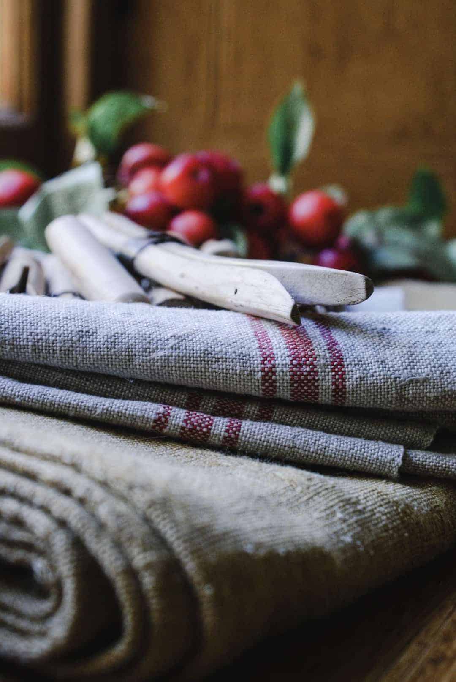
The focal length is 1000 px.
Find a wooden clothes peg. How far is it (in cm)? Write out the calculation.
Position in the image: (229, 274)
Edges: (80, 219), (365, 298)
Size in the image = √((365 − 80)² + (298 − 219)²) = 296 px
Physical size ≈ 9.9 cm
Depth = focal length × physical size / size in the image = 1000 × 9.9 / 296 = 33.4 cm
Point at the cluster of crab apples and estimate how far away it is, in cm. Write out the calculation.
Position in the image: (228, 201)
Edges: (117, 173), (354, 250)
Size in the image = √((354 − 117)² + (250 − 173)²) = 249 px
Physical size ≈ 12.3 cm
Depth = focal length × physical size / size in the image = 1000 × 12.3 / 249 = 49.4 cm
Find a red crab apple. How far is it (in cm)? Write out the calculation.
Position in the image: (316, 218)
Edges: (303, 193), (328, 245)
Size in the image = √((328 − 303)² + (245 − 193)²) = 58 px
Physical size ≈ 2.9 cm
Depth = focal length × physical size / size in the image = 1000 × 2.9 / 58 = 50.0 cm
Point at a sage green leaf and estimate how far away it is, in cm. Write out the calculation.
Position in the image: (291, 131)
Edges: (282, 174), (300, 83)
Size in the image = √((300 − 282)² + (174 − 83)²) = 93 px
Physical size ≈ 4.9 cm
Depth = focal length × physical size / size in the image = 1000 × 4.9 / 93 = 52.7 cm
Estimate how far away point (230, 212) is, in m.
0.49
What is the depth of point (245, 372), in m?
0.31
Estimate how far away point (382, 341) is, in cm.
31.7
